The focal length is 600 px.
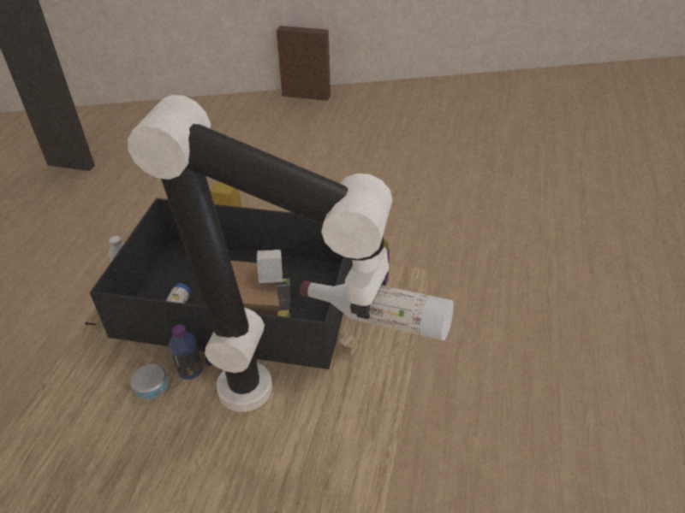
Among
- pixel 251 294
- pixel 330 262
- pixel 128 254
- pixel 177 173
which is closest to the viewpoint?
pixel 177 173

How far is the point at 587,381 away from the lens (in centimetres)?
261.5

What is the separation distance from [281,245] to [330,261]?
0.502 ft

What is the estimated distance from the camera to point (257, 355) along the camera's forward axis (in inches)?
60.34

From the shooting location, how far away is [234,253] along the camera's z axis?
6.060ft

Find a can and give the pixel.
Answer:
(149, 381)

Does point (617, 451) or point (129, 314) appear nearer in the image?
point (129, 314)

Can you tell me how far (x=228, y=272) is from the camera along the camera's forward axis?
3.922 ft

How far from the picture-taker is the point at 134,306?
58.88 inches

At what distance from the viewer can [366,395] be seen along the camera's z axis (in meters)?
1.457

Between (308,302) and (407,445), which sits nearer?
(308,302)

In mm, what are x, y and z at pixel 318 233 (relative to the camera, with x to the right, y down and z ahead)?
(-71, -66, 1750)

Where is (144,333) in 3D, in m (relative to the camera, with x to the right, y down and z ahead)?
(-0.513, 0.200, 1.563)

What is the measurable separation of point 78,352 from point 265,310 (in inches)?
19.87

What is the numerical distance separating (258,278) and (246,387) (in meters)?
0.323

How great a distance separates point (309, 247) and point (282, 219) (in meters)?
0.123

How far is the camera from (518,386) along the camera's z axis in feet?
8.533

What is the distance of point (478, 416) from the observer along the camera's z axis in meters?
2.493

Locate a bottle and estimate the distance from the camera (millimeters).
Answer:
(393, 309), 1119 millimeters

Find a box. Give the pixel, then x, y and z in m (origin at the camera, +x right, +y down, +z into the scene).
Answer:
[269, 266], at (-0.187, 0.025, 1.547)
